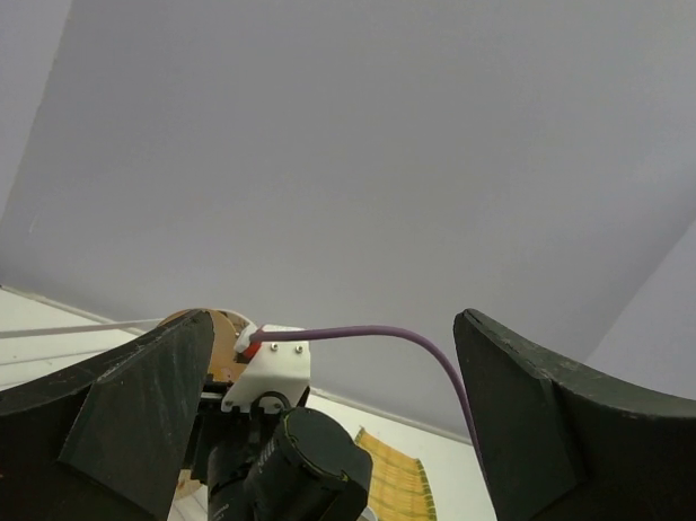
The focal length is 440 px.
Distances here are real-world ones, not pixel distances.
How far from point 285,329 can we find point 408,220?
0.51 meters

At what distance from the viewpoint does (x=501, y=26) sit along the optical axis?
0.70 meters

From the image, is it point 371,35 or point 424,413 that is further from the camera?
point 424,413

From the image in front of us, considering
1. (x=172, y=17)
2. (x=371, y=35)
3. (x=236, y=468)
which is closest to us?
(x=236, y=468)

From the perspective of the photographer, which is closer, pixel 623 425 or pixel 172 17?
pixel 623 425

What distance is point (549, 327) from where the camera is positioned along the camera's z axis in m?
0.98

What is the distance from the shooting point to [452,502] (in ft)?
2.60

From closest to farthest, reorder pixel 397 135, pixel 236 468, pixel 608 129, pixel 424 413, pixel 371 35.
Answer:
pixel 236 468 < pixel 371 35 < pixel 397 135 < pixel 608 129 < pixel 424 413

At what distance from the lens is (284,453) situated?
0.26m

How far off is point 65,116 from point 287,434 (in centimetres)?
61.3

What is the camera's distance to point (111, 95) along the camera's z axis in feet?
2.10

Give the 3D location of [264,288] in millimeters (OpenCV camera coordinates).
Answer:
(-153, 51, 808)

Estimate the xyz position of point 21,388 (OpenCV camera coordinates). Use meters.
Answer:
(-0.062, 0.024, 0.083)

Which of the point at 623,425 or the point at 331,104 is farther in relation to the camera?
the point at 331,104

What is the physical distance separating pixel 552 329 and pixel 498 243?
0.919 ft

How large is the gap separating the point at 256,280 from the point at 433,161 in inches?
14.88

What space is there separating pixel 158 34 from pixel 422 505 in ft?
2.68

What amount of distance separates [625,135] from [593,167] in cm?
7.8

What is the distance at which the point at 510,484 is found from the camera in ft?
0.33

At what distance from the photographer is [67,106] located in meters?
0.63

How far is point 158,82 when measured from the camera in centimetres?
64.4

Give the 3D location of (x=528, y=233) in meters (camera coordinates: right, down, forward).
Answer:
(0.357, -0.052, 0.869)

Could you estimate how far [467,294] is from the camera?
2.956 ft
